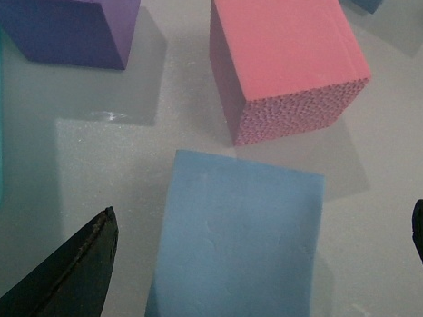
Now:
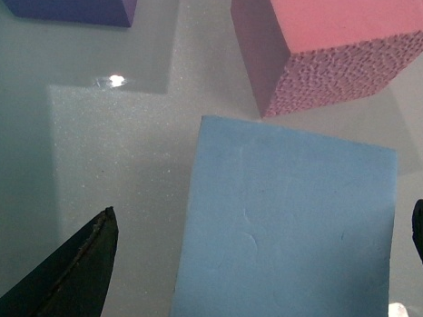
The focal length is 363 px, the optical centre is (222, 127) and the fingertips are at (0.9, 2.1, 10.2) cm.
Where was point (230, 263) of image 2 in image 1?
[194, 261]
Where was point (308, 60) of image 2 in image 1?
[261, 105]
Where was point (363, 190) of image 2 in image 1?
[297, 206]
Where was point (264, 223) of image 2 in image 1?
[221, 231]
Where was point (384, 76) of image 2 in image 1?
[331, 113]
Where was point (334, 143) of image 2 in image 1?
[275, 171]
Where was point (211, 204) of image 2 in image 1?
[181, 217]
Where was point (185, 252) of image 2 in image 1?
[161, 253]
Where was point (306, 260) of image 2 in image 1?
[251, 259]
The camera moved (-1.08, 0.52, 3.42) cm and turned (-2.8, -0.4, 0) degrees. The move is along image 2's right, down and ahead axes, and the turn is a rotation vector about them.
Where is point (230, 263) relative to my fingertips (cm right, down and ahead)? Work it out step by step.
In image 1: (194, 261)
Lens distortion: small
Corrected for the turn = (194, 261) rotated by (2.8, 0.4, 0) degrees = (197, 241)
Disparity in x = 197 - 230 = -33 px
Pixels from centre = 197 - 222 = -25 px
Depth = (focal length * move right - pixels from centre * move ahead) / disparity = (363 * (-1.08) - (-25) * 3.42) / (-33) = (-392.04 - (-85.5)) / (-33) = -306.54 / (-33) = 9.3 cm
Right of the camera = (x - centre x) * depth / focal length = (230 - 222) * 9.3 / 363 = 0.2 cm
Down from the camera = (y - centre y) * depth / focal length = (263 - 127) * 9.3 / 363 = 3.5 cm
Offset = (right, down, depth) - fingertips = (0.2, 3.5, 9.3) - (0.9, 2.1, 10.2) = (-0.7, 1.4, -0.9) cm
Between the fingers? yes
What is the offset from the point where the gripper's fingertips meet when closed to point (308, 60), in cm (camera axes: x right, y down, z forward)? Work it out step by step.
In image 1: (261, 105)
Lens distortion: small
Corrected for the turn = (261, 105) rotated by (2.8, 0.4, 0) degrees = (264, 87)
Disparity in x = 264 - 308 = -44 px
Pixels from centre = 264 - 222 = 42 px
Depth = (focal length * move right - pixels from centre * move ahead) / disparity = (363 * (-1.08) - 42 * 3.42) / (-44) = (-392.04 - 143.64) / (-44) = -535.68 / (-44) = 12.2 cm
Right of the camera = (x - centre x) * depth / focal length = (308 - 222) * 12.2 / 363 = 2.9 cm
Down from the camera = (y - centre y) * depth / focal length = (60 - 127) * 12.2 / 363 = -2.3 cm
Offset = (right, down, depth) - fingertips = (2.9, -2.3, 12.2) - (0.9, 2.1, 10.2) = (2.0, -4.4, 2.0) cm
Between the fingers? no
